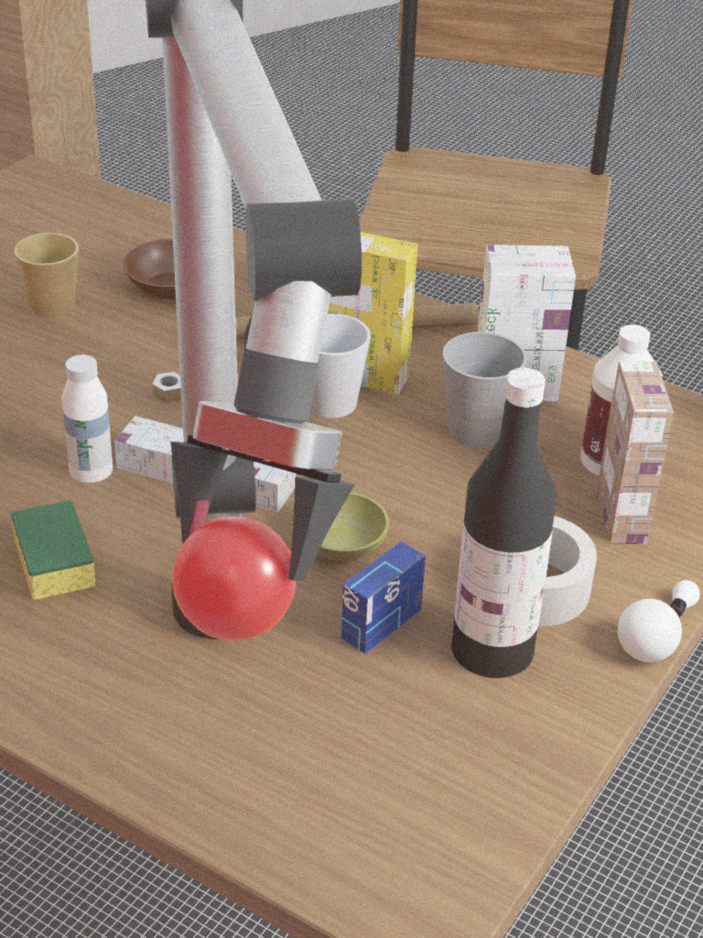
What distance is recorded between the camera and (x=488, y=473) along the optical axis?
126.6cm

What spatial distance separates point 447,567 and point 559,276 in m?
0.346

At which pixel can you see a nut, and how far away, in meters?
(167, 387), 1.684 meters

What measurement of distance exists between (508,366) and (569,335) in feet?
3.643

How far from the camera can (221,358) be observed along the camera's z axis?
125.7 cm

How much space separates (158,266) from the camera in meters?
1.897

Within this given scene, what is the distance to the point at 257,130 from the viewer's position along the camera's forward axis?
3.359 feet

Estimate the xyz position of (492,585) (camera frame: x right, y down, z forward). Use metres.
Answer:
(0.120, 0.100, 1.311)

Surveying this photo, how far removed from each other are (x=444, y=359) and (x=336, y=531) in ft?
0.728

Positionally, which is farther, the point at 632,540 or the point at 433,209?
the point at 433,209

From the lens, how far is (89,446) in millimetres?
1549

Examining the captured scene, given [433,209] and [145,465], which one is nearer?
[145,465]

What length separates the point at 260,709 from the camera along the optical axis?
4.397ft

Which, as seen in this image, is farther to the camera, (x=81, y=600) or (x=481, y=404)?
(x=481, y=404)

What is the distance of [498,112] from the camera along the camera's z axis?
4199mm

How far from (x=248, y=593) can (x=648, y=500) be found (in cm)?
62.3

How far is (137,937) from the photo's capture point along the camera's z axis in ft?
6.947

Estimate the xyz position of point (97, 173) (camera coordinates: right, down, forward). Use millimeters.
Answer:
(-443, -515, 2679)

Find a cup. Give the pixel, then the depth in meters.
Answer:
[478, 394], 1.589 meters
